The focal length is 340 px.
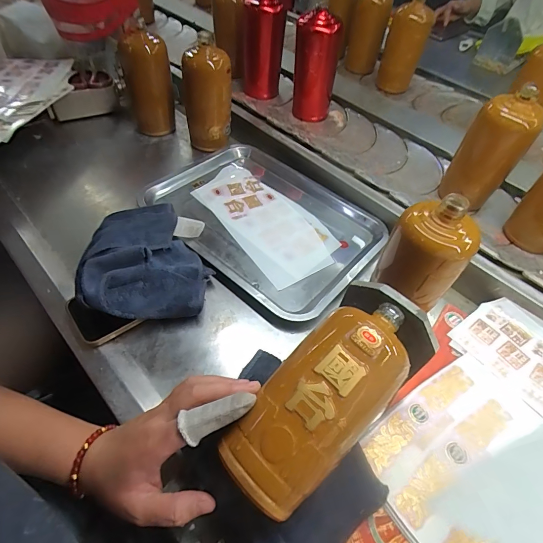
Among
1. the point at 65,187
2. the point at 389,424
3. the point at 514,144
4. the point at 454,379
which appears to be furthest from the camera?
the point at 65,187

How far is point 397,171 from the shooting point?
2.116ft

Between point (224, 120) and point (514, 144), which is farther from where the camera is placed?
point (224, 120)

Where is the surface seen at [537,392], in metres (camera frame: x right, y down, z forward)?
(0.318, 0.144, 0.411)

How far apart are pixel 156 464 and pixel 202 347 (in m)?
0.155

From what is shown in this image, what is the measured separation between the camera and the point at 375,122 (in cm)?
74.3

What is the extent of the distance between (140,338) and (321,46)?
606 mm

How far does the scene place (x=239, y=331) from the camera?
433 mm

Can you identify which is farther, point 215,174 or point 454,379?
point 215,174

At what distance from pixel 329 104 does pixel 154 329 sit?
1.985 feet

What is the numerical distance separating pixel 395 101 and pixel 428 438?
752mm

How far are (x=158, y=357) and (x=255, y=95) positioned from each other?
25.24 inches

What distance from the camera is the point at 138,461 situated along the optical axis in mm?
273

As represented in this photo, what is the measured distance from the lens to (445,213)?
34.1 centimetres

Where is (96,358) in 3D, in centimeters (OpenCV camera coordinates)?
(-19.9, 9.8, 39.2)

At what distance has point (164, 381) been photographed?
38.7 cm

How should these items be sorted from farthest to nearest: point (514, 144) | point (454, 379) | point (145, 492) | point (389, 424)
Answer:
point (514, 144), point (454, 379), point (389, 424), point (145, 492)

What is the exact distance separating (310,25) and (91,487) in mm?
761

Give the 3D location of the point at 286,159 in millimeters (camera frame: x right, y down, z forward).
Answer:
(28, -212, 646)

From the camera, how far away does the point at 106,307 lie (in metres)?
0.383

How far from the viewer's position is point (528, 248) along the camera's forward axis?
528 mm

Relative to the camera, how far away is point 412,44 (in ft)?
2.515
